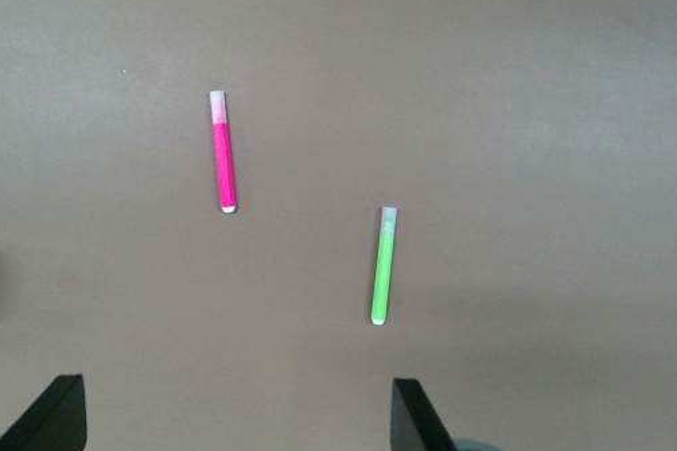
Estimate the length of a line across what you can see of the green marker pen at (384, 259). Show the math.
Real size ≈ 13.2 cm
Opposite edges: (377, 325), (390, 207)
Size in pixels = √((390 − 377)² + (325 − 207)²) = 119 px
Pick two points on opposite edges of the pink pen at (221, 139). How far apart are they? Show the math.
Real size ≈ 13.3 cm
Opposite edges: (217, 90), (229, 212)
Size in pixels = √((229 − 217)² + (212 − 90)²) = 123 px
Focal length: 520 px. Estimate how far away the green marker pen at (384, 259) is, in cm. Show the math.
Depth = focal length × real size / size in pixels = 520 × 13.2 / 119 = 57.7 cm
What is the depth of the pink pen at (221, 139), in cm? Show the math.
Depth = focal length × real size / size in pixels = 520 × 13.3 / 123 = 56.2 cm
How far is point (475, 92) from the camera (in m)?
0.57
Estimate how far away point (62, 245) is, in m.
0.59
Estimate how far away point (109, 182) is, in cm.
58.3
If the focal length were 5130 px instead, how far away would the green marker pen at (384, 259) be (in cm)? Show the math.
Depth = focal length × real size / size in pixels = 5130 × 13.2 / 119 = 569.0 cm
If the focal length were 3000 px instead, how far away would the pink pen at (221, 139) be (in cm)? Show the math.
Depth = focal length × real size / size in pixels = 3000 × 13.3 / 123 = 324.4 cm
